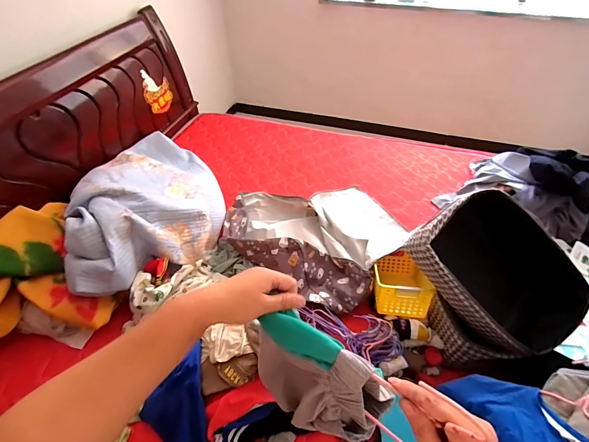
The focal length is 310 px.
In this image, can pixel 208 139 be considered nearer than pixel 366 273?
No

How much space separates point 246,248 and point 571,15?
2.232m

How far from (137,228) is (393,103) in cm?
226.3

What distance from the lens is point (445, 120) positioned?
2493mm

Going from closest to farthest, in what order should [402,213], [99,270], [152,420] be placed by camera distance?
[152,420]
[99,270]
[402,213]

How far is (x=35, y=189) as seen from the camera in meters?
1.194

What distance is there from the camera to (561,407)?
2.033 ft

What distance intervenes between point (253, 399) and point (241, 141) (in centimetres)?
138.9

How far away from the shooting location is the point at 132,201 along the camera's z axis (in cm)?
110.8

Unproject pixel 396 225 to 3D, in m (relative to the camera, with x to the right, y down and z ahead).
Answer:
(0.439, 0.018, 1.349)

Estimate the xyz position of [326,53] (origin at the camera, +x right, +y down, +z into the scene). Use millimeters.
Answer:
(262, -1356, 2532)

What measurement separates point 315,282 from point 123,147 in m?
1.132

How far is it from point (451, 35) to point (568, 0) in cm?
61.4

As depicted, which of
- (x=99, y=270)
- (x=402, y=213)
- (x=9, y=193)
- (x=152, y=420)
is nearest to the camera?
(x=152, y=420)

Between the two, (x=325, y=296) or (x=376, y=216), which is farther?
(x=376, y=216)

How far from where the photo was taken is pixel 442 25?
2.145 metres

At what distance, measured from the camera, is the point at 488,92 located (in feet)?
7.445

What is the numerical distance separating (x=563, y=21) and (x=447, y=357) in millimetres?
2136

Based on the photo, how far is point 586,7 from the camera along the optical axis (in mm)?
1706

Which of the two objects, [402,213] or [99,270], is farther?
[402,213]

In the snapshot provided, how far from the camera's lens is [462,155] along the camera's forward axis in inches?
64.33

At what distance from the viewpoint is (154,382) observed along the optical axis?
0.335 m

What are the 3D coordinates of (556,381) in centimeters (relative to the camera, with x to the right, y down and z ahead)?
(54.1, 33.2, 64.6)
